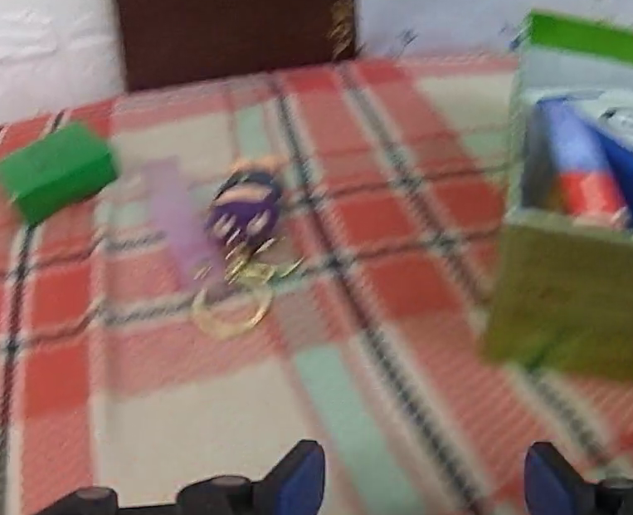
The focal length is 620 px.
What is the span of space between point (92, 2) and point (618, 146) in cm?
35.3

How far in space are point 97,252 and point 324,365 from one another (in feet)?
0.395

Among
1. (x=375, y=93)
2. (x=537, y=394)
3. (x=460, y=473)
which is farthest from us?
(x=375, y=93)

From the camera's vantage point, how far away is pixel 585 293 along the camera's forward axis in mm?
181

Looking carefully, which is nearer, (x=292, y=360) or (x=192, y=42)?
(x=292, y=360)

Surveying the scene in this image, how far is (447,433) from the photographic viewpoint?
7.56 inches

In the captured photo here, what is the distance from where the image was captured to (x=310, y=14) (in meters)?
0.418

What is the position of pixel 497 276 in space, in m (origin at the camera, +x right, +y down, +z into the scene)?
(0.056, 0.005, 0.188)

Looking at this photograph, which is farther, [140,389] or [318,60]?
[318,60]

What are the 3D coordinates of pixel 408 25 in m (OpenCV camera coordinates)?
(0.064, -0.174, 0.439)

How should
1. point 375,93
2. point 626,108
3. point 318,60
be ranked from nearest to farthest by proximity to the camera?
1. point 626,108
2. point 375,93
3. point 318,60

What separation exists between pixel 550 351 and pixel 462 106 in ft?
0.683

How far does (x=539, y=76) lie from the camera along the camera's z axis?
0.332 meters

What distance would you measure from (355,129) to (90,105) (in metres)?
0.199

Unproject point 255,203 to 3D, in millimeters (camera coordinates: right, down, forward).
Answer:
(-26, -23, 261)

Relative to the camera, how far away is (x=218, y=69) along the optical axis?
0.429 metres

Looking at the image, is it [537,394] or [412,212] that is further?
[412,212]

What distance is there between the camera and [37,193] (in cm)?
29.0

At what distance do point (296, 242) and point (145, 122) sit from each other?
0.166 meters

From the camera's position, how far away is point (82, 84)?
427 mm

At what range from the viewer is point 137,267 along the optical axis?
265 millimetres

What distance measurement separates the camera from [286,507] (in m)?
0.104

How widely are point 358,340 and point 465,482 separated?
68 millimetres
